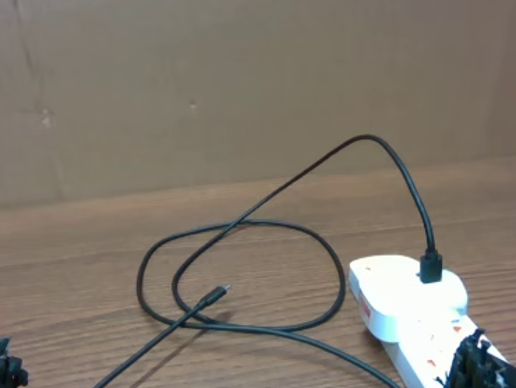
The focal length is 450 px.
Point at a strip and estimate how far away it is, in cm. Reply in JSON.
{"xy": [400, 306], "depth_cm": 29.9}
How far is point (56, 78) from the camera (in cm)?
56.4
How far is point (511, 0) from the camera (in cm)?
56.0
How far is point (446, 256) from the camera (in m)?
0.434
